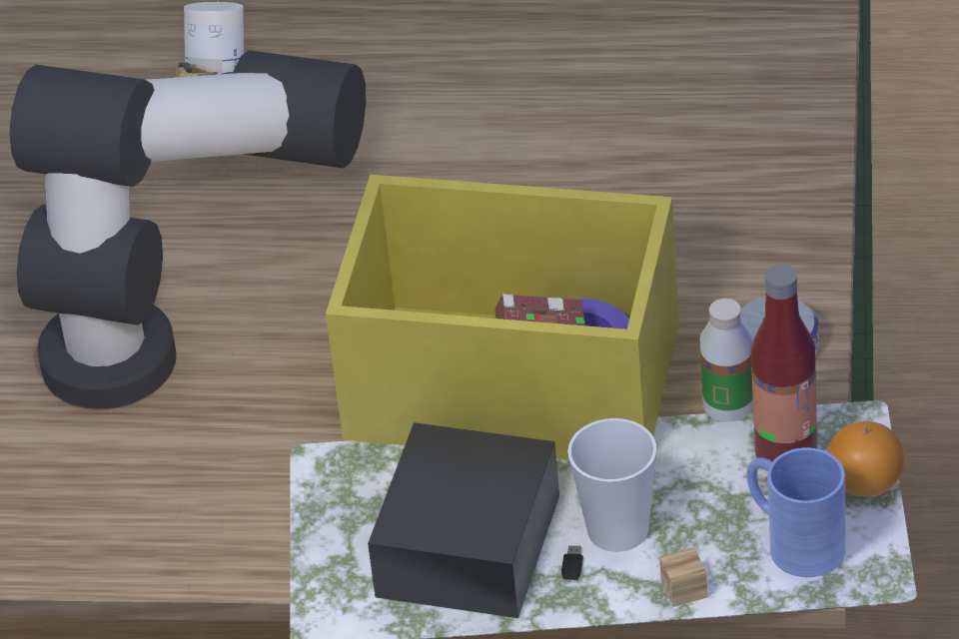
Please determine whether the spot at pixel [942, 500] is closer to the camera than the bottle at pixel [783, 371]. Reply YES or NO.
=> NO.
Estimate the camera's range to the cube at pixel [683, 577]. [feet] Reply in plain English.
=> Depth: 12.0 ft.
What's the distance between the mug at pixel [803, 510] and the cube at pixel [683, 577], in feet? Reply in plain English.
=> It's about 0.4 ft.
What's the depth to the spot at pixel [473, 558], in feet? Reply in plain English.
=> Roughly 12.0 ft from the viewpoint.
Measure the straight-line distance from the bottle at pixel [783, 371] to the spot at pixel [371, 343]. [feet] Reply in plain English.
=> I get 1.3 ft.
